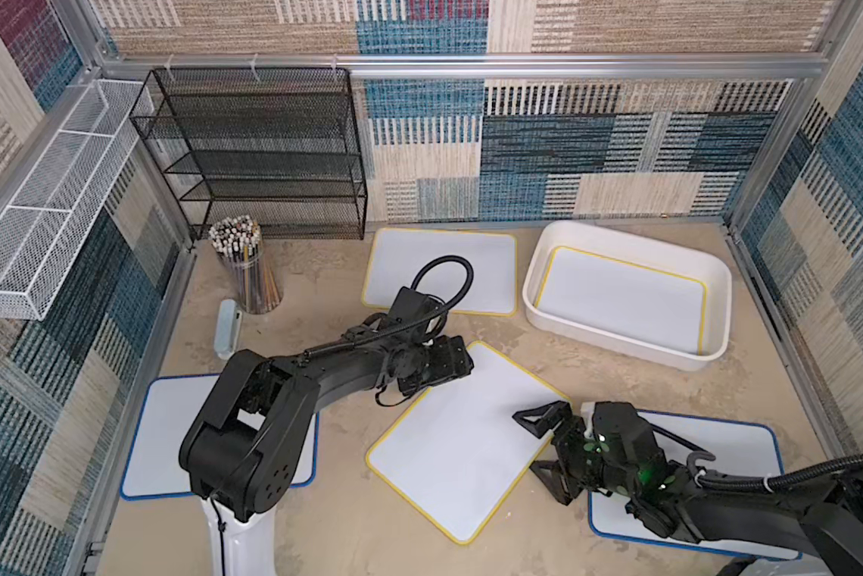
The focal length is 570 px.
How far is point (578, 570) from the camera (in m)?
0.810
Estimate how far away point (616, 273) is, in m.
1.137
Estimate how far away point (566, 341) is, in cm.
103.9
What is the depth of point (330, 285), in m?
1.142
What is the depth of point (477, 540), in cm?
83.2
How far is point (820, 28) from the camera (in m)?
0.942
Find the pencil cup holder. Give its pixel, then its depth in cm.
(236, 239), 95.9 cm
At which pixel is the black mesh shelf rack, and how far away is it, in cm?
(276, 146), 111.5 cm
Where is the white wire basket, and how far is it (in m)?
(16, 271), 0.715 m
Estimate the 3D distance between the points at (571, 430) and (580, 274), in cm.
41.8
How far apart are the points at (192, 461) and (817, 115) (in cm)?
111.0
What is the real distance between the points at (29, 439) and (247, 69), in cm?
63.6
